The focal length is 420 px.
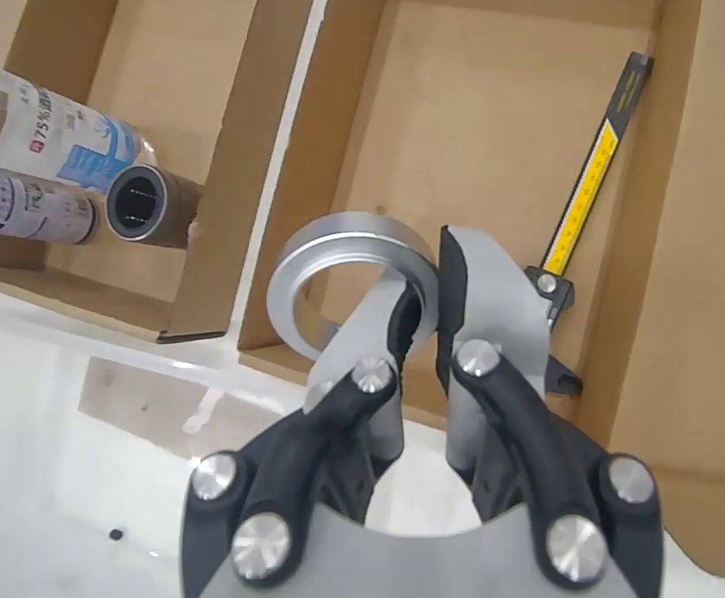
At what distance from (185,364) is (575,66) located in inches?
14.34

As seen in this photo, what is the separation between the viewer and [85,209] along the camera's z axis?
369mm

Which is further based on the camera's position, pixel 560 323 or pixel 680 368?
pixel 560 323

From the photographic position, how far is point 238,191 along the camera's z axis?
304mm

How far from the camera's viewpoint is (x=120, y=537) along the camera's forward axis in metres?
0.365

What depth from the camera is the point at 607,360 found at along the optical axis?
218mm

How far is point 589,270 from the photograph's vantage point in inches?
9.89

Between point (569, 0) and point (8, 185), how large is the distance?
0.420 metres

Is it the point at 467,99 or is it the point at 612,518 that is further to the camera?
the point at 467,99

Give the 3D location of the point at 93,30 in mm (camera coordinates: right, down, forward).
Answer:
(-244, -242, 378)

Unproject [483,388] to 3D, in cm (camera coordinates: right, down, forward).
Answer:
(2.4, 1.8, 8.2)

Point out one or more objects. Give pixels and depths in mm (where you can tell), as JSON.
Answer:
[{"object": "metal ring", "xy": [357, 228]}, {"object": "caliper", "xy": [600, 166], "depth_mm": 244}]

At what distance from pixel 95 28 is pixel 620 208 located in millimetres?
470

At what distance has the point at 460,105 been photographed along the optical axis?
281 mm

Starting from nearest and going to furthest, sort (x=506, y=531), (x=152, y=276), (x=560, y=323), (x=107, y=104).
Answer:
(x=506, y=531), (x=560, y=323), (x=152, y=276), (x=107, y=104)

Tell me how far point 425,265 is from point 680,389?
164mm

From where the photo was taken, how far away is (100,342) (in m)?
0.375

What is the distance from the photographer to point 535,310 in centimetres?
9.4
